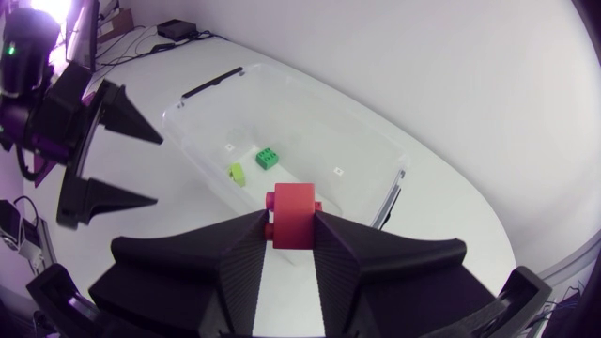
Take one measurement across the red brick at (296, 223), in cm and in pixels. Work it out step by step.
True size ≈ 3.2 cm
Edges: (296, 183), (296, 249)
Size in the image = 249 - 183 = 66 px
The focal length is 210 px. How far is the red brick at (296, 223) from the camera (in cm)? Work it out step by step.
Distance = focal length × true size / size in the image = 210 × 3.2 / 66 = 10.2 cm
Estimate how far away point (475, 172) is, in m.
0.466
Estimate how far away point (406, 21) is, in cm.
37.5
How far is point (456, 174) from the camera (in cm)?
48.8
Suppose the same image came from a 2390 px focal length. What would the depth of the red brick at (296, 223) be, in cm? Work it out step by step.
Distance = focal length × true size / size in the image = 2390 × 3.2 / 66 = 115.9 cm
